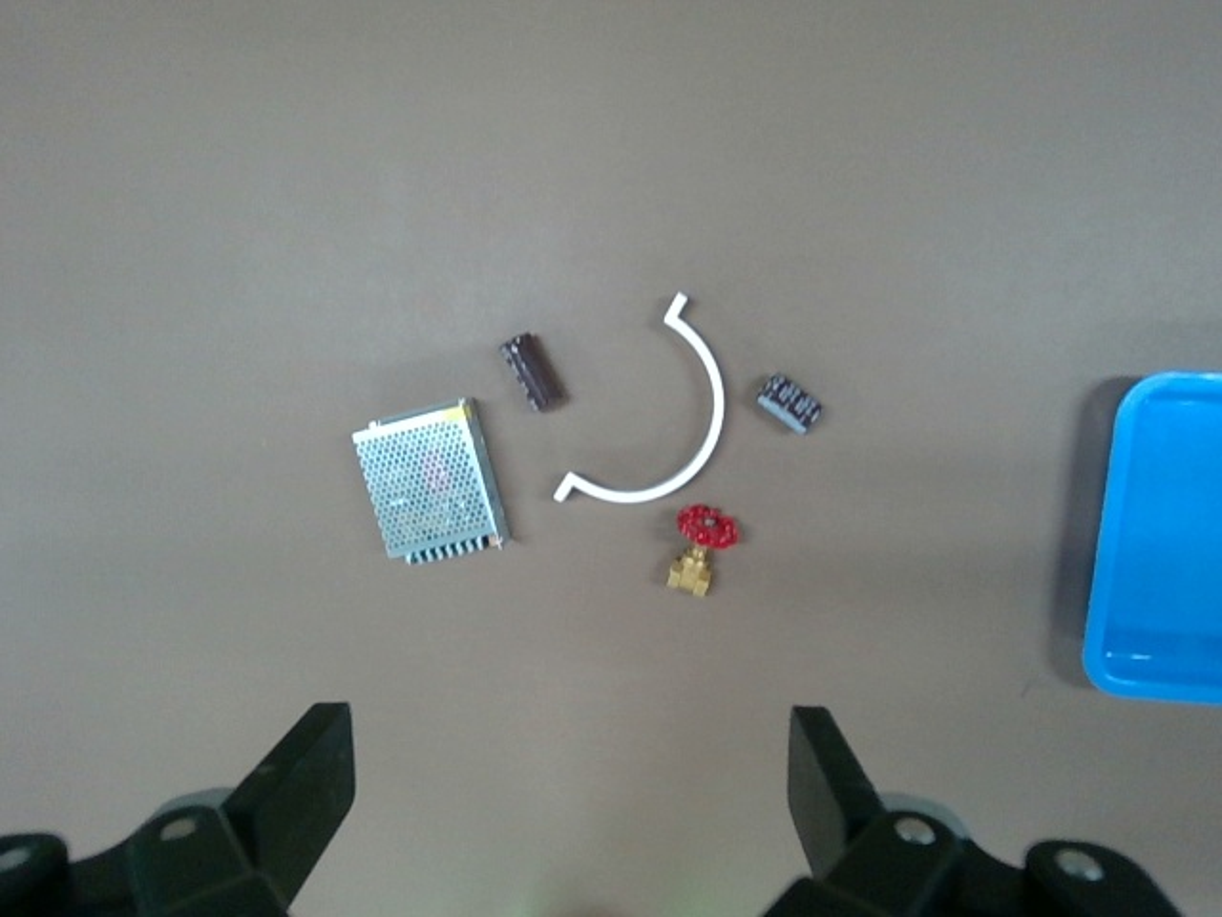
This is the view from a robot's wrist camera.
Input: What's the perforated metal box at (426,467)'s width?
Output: 0.105 m
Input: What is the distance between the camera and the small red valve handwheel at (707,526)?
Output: 0.611 m
